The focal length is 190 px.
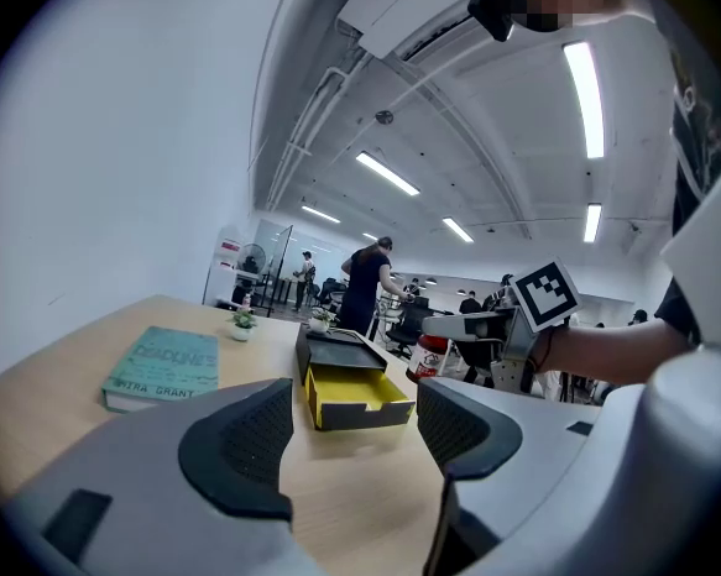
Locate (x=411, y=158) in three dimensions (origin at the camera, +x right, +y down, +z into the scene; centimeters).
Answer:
(99.6, -251.1, 313.8)

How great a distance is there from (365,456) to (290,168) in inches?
169.38

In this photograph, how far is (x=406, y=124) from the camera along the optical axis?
92.70 inches

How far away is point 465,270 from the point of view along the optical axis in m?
4.98

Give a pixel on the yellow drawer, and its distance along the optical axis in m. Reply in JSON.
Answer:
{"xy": [351, 397], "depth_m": 0.381}

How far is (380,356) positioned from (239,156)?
2.05 meters

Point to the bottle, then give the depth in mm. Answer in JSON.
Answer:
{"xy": [426, 355], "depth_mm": 250}

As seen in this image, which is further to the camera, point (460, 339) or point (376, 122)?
point (376, 122)

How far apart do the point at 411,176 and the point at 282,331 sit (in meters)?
4.21

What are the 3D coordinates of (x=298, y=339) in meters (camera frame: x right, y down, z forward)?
(-0.197, 0.165, 0.570)

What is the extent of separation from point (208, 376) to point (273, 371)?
6.86 inches

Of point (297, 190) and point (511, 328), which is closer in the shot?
point (511, 328)

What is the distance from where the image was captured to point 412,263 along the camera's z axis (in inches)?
226.30

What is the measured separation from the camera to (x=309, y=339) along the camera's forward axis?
0.52 m

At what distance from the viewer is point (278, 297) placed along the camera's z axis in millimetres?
5253

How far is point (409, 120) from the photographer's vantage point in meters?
2.26

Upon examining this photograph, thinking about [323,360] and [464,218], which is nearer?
[323,360]

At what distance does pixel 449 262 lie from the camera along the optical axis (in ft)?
17.21

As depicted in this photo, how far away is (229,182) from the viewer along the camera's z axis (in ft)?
4.62
